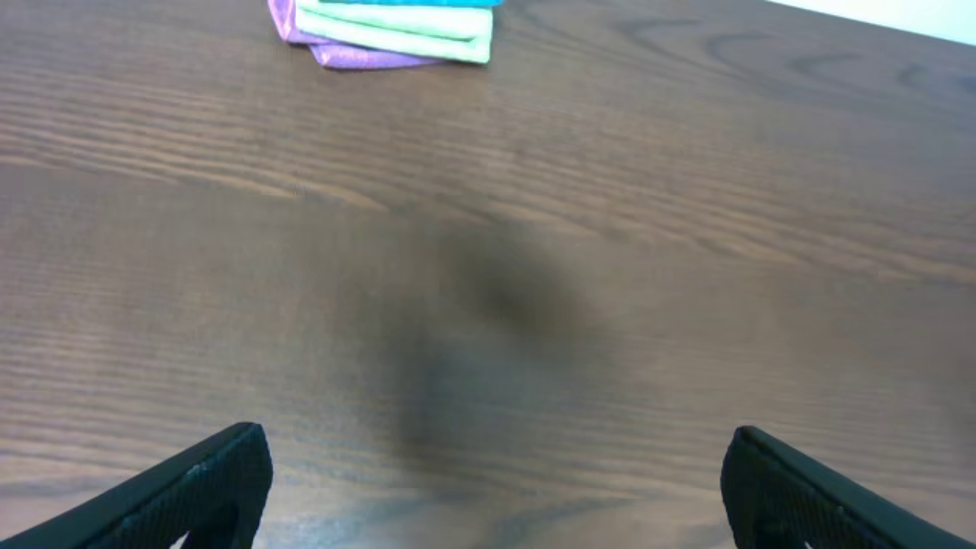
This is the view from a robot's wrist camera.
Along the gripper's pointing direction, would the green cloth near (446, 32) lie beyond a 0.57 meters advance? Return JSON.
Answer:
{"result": false}
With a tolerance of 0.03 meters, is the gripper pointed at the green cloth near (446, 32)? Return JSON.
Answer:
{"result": false}
